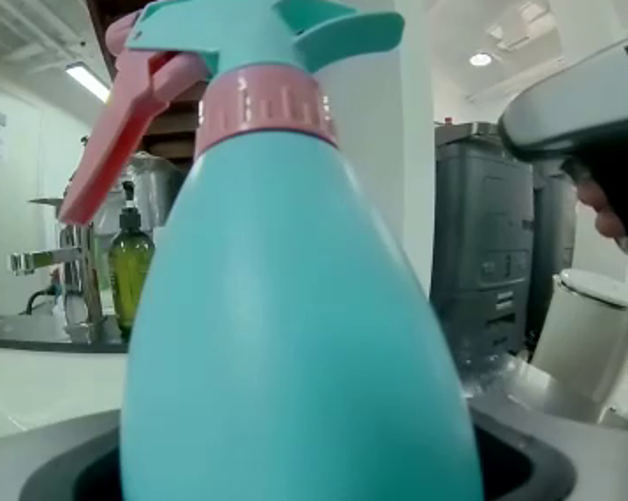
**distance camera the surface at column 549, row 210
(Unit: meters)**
roughly 1.06 meters

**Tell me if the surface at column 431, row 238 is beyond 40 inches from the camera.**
no

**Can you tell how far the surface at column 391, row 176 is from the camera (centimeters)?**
roughly 70 centimeters

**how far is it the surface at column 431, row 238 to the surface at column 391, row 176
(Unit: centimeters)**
roughly 20 centimeters

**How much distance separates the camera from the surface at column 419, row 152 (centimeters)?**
roughly 63 centimeters

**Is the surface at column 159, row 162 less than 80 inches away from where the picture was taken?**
yes

